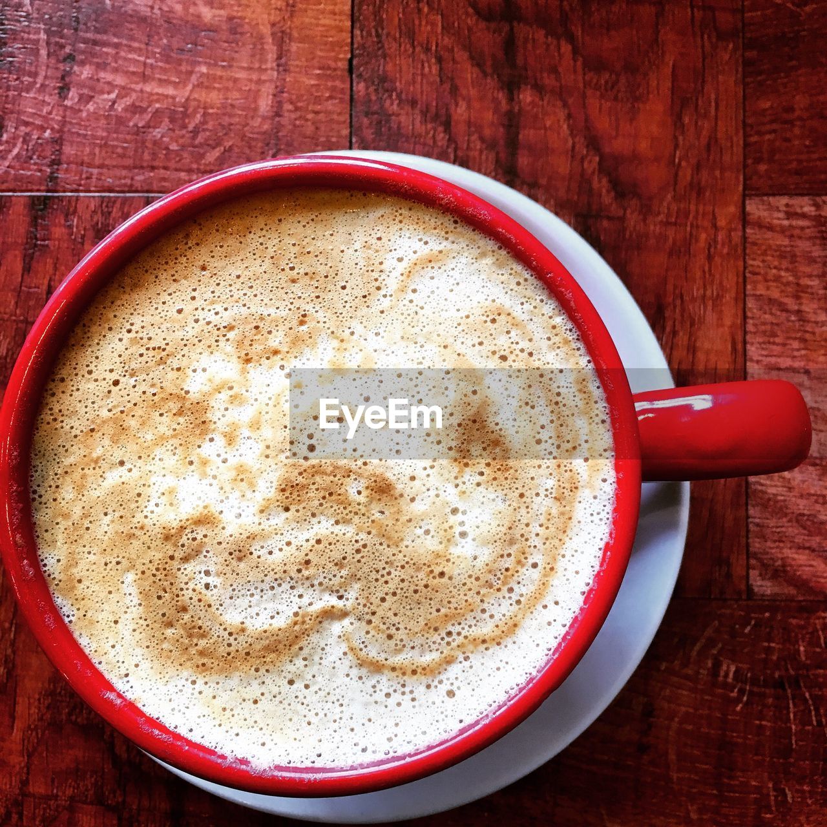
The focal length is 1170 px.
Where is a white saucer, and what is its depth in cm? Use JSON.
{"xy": [630, 598], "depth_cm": 25.5}
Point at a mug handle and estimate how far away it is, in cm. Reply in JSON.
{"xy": [723, 429], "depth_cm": 21.9}
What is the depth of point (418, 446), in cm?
22.7
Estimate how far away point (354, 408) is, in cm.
22.8
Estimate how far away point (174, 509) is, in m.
0.229
